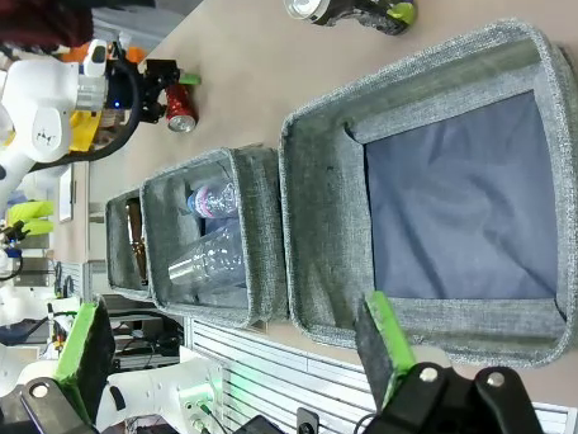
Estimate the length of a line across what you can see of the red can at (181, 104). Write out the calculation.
Physical size ≈ 8.9 cm
Edge pixels: (181, 84), (181, 131)
Size in pixels = 131 - 84 = 47 px
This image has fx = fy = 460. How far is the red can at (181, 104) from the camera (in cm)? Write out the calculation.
Depth = focal length * physical size / size in pixels = 460 * 8.9 / 47 = 87.1 cm
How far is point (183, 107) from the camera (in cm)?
83.5
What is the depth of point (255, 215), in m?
0.528
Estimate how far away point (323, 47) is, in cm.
53.3
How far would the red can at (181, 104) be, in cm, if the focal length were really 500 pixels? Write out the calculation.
Depth = focal length * physical size / size in pixels = 500 * 8.9 / 47 = 94.7 cm
